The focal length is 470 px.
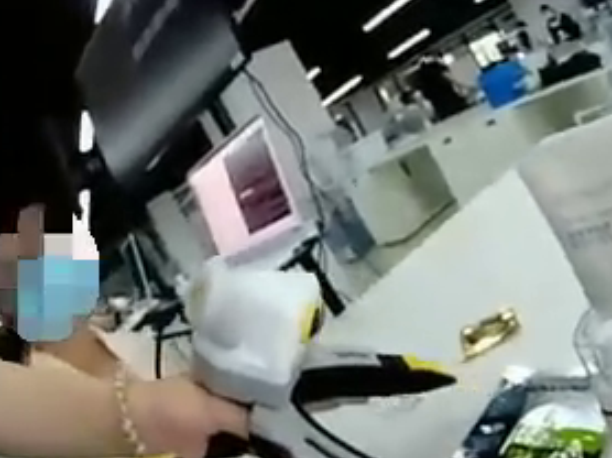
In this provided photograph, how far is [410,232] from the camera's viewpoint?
13.123 ft

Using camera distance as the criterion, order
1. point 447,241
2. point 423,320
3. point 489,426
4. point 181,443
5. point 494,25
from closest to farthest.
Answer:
1. point 181,443
2. point 489,426
3. point 423,320
4. point 447,241
5. point 494,25

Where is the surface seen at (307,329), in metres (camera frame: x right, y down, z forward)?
(-0.001, 0.058, 0.270)

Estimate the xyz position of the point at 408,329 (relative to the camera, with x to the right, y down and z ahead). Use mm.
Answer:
(128, 128, 577)

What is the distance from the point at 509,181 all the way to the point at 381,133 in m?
3.292

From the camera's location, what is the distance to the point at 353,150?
157.83 inches

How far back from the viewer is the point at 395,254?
3811mm

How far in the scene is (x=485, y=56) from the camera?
4947 mm

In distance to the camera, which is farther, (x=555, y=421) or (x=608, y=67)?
(x=608, y=67)

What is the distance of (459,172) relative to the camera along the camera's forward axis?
3026mm

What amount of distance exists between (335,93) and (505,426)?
5256 mm

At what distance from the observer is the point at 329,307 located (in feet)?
3.387

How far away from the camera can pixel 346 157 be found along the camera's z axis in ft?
13.315

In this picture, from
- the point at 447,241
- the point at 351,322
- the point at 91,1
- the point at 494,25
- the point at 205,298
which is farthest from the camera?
the point at 494,25

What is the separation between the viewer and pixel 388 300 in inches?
28.16

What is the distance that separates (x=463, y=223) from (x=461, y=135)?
2207 mm

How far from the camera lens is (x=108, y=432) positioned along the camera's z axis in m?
0.274

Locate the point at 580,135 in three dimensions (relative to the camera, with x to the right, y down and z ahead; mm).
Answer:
(114, -42, 172)

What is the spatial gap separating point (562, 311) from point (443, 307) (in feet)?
0.639

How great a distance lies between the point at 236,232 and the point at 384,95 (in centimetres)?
456.0

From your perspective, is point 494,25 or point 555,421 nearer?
point 555,421

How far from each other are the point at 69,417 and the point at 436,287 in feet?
1.690

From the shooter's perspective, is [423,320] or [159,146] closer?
[423,320]
